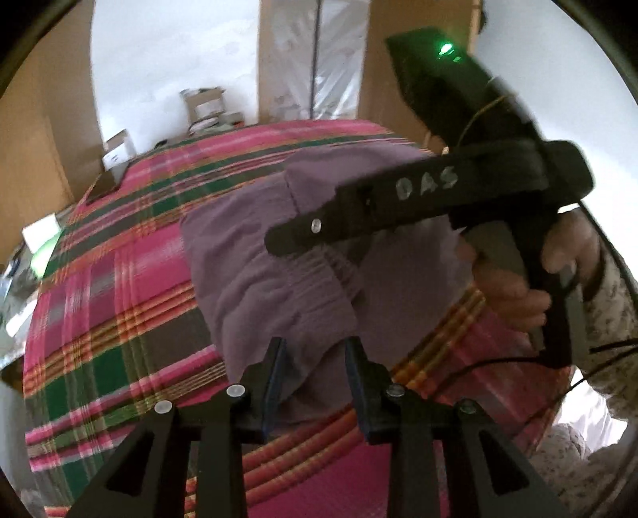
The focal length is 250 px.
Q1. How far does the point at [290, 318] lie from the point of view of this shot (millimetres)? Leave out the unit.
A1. 135

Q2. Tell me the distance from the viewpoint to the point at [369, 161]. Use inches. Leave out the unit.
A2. 8.2

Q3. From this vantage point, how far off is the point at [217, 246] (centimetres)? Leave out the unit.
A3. 16.9

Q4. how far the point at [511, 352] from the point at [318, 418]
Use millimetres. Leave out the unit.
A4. 177

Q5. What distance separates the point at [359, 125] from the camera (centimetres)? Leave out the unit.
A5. 56.5

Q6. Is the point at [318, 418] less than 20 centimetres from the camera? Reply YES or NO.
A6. YES

